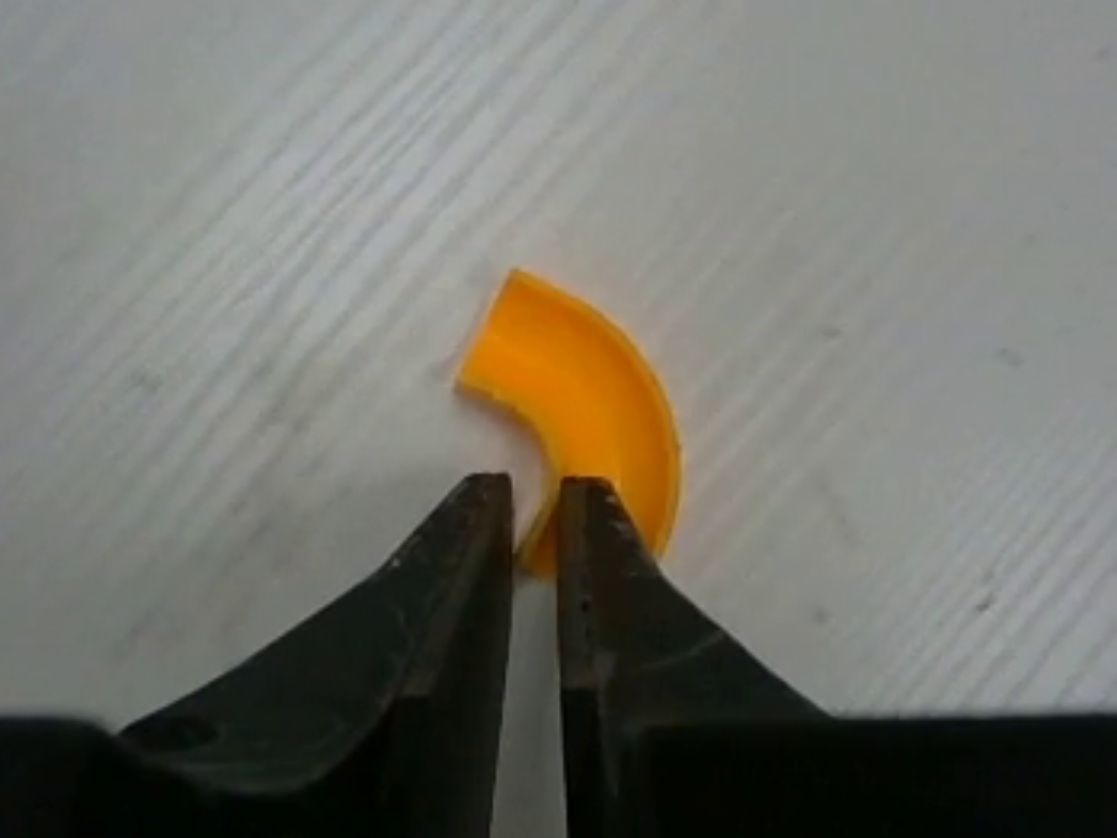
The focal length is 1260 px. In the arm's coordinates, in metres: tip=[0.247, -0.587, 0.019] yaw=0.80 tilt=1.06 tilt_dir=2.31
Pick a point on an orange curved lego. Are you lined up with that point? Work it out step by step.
Orange curved lego: at (552, 363)
Spot straight below the gripper: (545, 506)
Gap right in the picture ≈ 0.000 m
Gap up in the picture ≈ 0.017 m
Picture right, in the arm's axes = (cos(yaw), sin(yaw)) = (cos(0.80), sin(0.80)) = (0.697, 0.717)
Picture up, in the arm's axes = (-sin(yaw), cos(yaw)) = (-0.717, 0.697)
Move = gap right × picture right + gap up × picture up = 0.000 × (0.697, 0.717) + 0.017 × (-0.717, 0.697) = (-0.012, 0.012) m
Target = tip + move = (0.247, -0.587) + (-0.012, 0.012) = (0.235, -0.575) m
Length of the move = √((-0.012)² + 0.012²) = 0.017 m
Lined up (within 0.02 m)? 0.017 < 0.02, so yes
